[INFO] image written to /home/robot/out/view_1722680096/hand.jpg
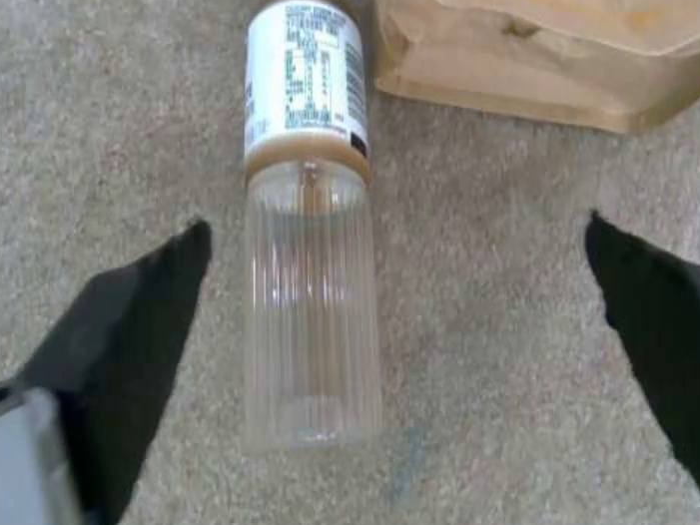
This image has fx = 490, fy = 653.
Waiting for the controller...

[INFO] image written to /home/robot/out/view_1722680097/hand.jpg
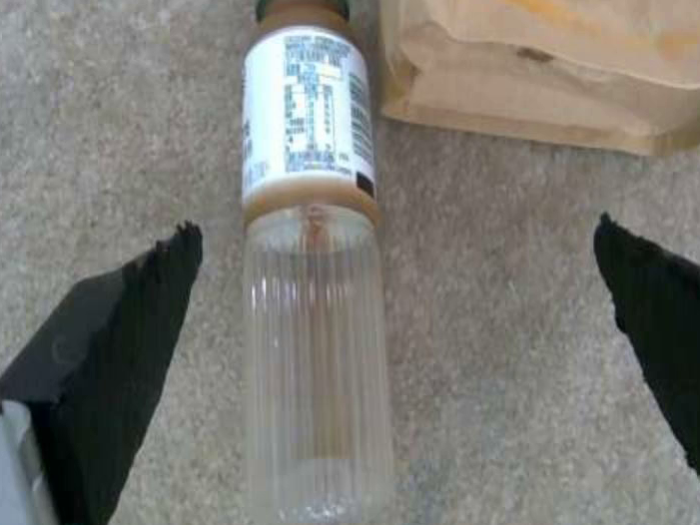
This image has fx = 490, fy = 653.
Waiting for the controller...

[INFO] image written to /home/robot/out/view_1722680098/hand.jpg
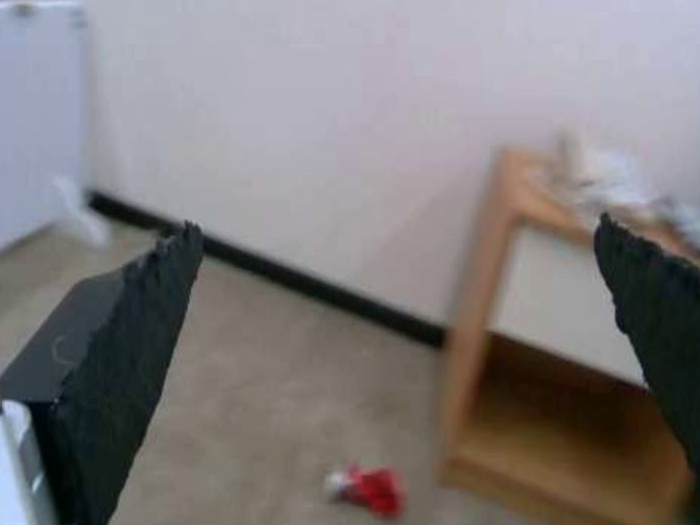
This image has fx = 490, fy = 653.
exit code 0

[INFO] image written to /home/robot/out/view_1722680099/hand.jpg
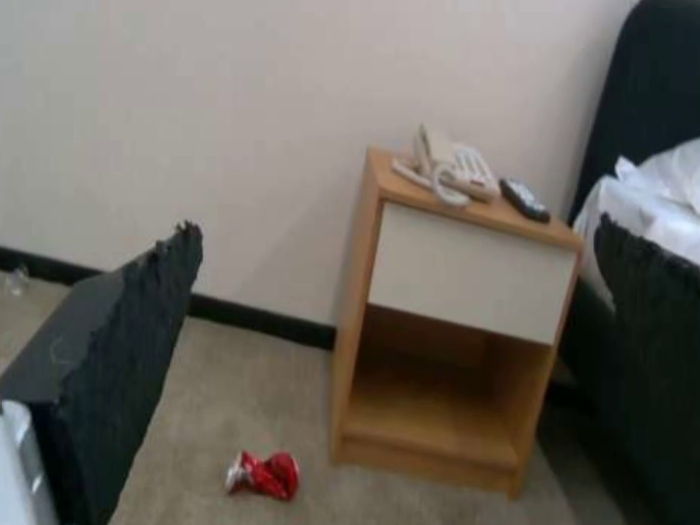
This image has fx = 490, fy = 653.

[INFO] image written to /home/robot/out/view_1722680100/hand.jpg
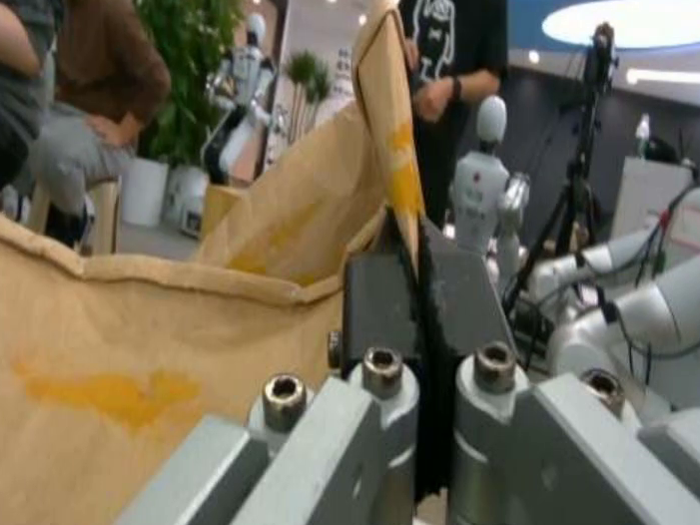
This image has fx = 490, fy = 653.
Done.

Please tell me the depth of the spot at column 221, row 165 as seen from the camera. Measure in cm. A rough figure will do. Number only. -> 334
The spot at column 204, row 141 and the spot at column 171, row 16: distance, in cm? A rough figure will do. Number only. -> 64
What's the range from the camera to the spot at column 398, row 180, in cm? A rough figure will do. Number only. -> 13
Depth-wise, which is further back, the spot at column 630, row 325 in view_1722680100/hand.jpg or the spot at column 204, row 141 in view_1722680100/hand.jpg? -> spot at column 204, row 141 in view_1722680100/hand.jpg
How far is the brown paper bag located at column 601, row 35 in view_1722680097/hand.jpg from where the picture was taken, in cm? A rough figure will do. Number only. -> 17
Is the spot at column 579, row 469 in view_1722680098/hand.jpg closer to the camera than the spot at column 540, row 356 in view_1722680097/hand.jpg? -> no
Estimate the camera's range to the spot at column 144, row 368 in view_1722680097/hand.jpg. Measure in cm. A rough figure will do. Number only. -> 10
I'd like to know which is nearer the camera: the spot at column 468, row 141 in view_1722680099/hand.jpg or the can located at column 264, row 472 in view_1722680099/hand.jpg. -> can located at column 264, row 472 in view_1722680099/hand.jpg
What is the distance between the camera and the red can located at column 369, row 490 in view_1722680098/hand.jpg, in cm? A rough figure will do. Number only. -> 86
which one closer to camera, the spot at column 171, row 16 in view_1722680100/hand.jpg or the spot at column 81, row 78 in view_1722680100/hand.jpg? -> spot at column 81, row 78 in view_1722680100/hand.jpg
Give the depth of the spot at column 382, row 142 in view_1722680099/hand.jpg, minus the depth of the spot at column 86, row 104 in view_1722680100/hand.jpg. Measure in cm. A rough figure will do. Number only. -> -73
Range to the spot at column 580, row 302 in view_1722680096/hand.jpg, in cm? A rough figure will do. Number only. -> 22
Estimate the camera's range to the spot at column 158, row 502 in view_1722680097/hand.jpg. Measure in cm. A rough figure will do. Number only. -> 20
